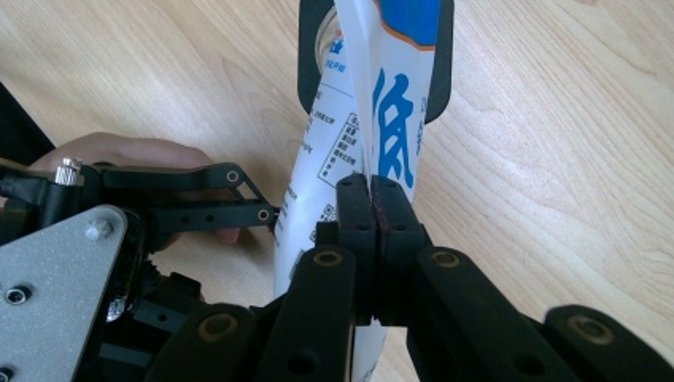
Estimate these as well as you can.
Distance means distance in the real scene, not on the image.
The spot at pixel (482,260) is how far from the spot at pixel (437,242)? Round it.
3 centimetres.

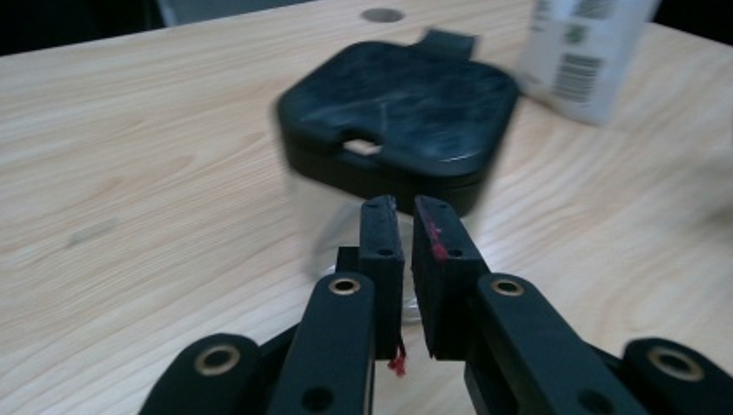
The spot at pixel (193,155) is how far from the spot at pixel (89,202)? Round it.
6 centimetres.

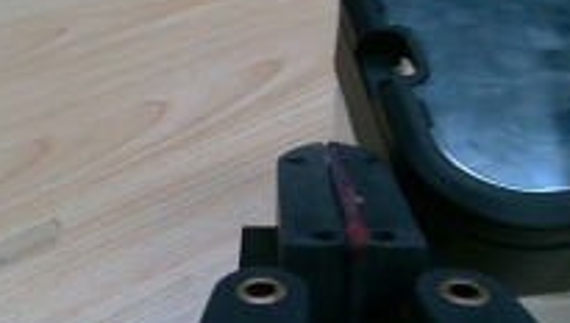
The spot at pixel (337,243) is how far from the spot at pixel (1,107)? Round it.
18 centimetres.

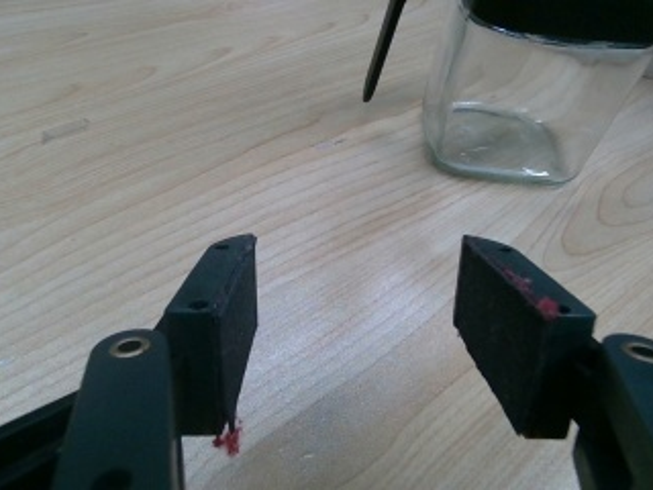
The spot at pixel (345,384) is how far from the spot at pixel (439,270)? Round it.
6 centimetres.

